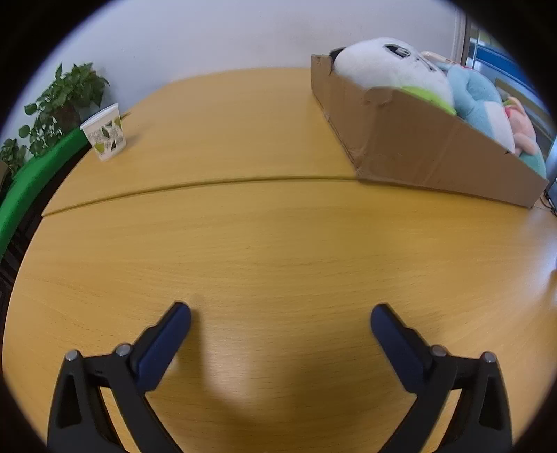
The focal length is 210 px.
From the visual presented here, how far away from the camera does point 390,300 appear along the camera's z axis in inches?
4.69

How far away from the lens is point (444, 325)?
0.105m

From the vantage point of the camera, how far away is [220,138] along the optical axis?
0.233m

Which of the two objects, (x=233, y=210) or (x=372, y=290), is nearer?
(x=372, y=290)

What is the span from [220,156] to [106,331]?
0.627 ft

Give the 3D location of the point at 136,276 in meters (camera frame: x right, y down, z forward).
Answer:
(-0.103, 0.025, 0.127)

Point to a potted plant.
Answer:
[66, 101]

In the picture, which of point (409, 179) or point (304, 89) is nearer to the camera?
point (409, 179)

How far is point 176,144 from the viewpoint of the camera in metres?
0.230

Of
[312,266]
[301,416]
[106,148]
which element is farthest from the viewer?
[106,148]

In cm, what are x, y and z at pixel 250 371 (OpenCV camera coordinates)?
(-1.6, 6.9, 9.7)

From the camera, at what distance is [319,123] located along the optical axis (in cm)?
25.9

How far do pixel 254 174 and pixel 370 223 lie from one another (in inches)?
4.30

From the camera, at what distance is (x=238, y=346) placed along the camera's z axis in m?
0.105

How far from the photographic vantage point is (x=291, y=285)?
126 millimetres

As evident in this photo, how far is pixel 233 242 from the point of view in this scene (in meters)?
0.145

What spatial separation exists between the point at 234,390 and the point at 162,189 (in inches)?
7.15

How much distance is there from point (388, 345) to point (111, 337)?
16.6cm

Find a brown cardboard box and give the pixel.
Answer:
[418,150]

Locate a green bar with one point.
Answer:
(31,181)

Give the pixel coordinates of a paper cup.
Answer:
(104, 134)
